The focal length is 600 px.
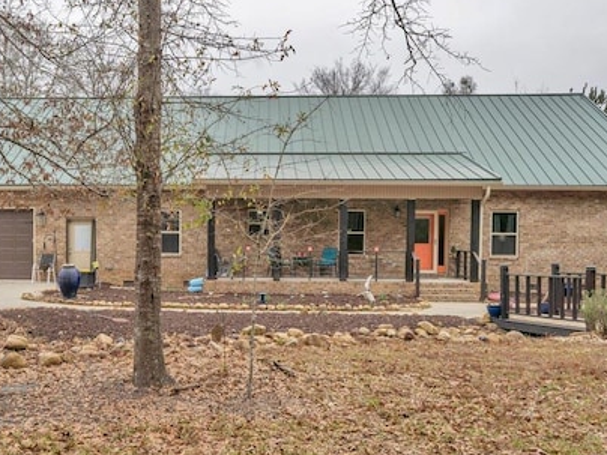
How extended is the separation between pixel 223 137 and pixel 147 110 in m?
14.7

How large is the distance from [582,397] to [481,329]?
5.31 metres

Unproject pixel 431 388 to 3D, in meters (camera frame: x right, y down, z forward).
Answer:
(1.22, 1.55, 5.88)

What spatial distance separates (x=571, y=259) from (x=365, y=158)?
6583 millimetres

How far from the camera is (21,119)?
7.87 metres

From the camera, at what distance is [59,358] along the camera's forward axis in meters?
6.65

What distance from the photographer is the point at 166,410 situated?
474 centimetres

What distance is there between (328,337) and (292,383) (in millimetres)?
3171

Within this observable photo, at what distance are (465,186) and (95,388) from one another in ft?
45.2

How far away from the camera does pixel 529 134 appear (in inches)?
811

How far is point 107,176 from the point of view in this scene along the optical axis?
7539 millimetres

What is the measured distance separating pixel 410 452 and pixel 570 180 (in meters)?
15.7

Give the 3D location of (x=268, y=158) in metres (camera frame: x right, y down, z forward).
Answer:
(-1.13, -2.16, 18.90)

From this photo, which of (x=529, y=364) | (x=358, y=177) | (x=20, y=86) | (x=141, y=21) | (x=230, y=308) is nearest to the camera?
(x=141, y=21)

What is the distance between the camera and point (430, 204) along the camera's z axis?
62.6 ft

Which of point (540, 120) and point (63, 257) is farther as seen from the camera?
point (540, 120)

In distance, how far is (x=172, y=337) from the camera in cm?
839

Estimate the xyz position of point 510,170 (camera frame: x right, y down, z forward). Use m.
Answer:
(6.03, -1.66, 18.54)

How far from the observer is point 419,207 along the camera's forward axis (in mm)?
19134

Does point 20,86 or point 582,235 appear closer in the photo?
point 20,86

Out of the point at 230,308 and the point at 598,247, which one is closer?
the point at 230,308

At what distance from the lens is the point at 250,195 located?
531cm

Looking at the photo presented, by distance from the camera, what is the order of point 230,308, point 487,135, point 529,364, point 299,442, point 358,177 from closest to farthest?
point 299,442 → point 529,364 → point 230,308 → point 358,177 → point 487,135
